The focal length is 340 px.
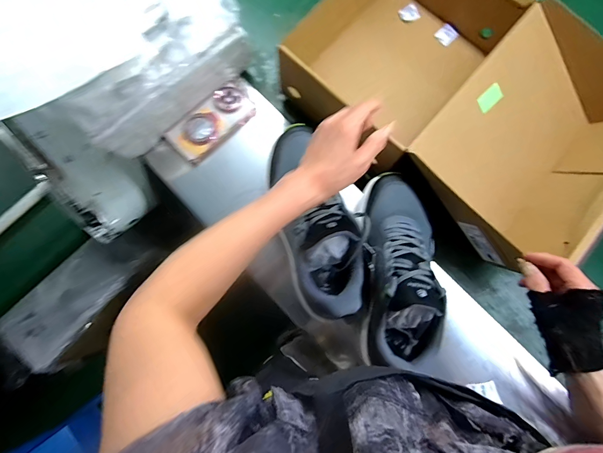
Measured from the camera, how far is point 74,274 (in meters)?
0.93

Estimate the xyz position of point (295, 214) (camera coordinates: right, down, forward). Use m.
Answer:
(-0.006, -0.012, 0.347)

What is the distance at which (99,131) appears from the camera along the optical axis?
506mm

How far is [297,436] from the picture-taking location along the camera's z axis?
0.21m

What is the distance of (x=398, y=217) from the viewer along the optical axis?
50.3cm

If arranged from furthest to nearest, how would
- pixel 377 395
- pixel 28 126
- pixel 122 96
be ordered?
pixel 28 126
pixel 122 96
pixel 377 395

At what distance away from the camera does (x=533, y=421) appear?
0.50 metres

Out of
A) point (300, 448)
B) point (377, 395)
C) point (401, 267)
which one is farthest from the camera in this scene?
point (401, 267)

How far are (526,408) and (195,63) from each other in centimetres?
72.9

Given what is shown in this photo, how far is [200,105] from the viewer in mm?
609

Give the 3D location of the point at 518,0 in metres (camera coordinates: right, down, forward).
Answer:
(0.375, -0.391, 0.588)

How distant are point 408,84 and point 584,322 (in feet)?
1.98

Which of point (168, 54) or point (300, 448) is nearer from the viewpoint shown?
point (300, 448)

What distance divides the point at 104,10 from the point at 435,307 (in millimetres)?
650

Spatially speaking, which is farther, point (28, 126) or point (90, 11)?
point (28, 126)

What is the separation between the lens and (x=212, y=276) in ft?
1.02

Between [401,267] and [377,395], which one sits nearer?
[377,395]

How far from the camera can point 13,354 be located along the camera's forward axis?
892 mm

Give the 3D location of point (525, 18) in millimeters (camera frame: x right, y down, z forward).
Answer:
(397, -368, 602)

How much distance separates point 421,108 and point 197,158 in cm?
52.6

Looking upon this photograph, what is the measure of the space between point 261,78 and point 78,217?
0.44 meters

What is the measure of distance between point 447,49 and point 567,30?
7.87 inches

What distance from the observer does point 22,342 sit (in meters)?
0.88
